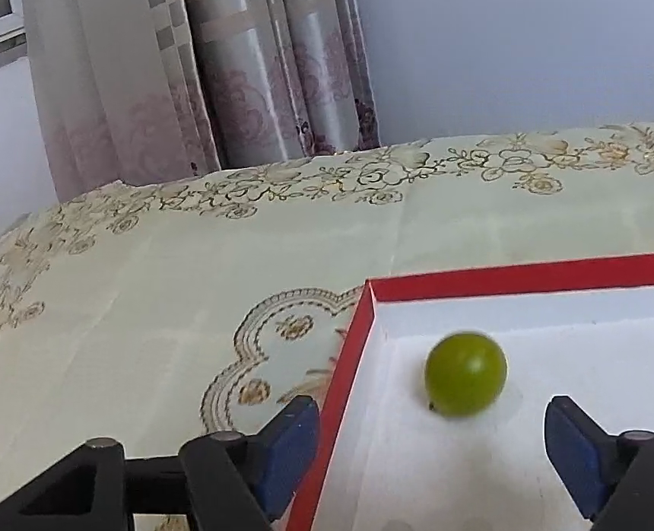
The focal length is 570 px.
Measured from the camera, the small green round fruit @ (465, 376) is 21.4 cm away.
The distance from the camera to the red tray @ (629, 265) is 24.5 cm.
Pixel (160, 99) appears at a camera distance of 75.5 cm.
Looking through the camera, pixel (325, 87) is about 100.2 cm away.
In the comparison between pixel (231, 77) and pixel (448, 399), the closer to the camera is pixel (448, 399).
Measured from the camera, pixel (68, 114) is 75.3 cm away.
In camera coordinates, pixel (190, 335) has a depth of 33.5 cm.
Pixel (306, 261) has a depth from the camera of 37.5 cm.
